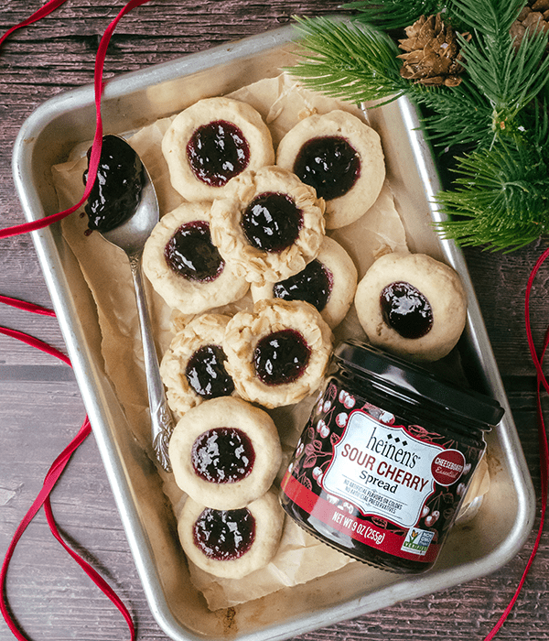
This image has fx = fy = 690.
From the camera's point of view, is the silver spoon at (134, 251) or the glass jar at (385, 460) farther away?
The silver spoon

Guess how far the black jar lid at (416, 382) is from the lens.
25.9 cm

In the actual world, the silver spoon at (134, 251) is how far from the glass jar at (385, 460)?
14.6 cm

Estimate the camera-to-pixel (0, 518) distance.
33.8 cm

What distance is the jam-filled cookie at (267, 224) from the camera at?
28.3 cm

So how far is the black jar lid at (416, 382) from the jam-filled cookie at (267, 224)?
8.7 cm

